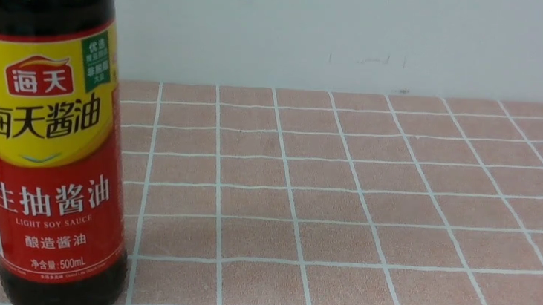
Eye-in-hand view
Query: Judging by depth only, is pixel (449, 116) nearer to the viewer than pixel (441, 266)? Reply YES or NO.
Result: NO
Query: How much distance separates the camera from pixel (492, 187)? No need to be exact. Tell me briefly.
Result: 48 centimeters.
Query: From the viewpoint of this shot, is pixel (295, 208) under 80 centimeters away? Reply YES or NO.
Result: YES
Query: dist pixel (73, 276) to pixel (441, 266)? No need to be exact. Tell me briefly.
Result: About 21 centimeters.
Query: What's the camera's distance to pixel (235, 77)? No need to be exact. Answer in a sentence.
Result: Pixel (235, 77) sits about 57 centimeters away.
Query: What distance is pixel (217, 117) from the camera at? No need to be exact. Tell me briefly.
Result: Looks like 53 centimeters.
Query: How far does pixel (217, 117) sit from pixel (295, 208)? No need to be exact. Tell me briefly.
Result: Best guess: 13 centimeters.
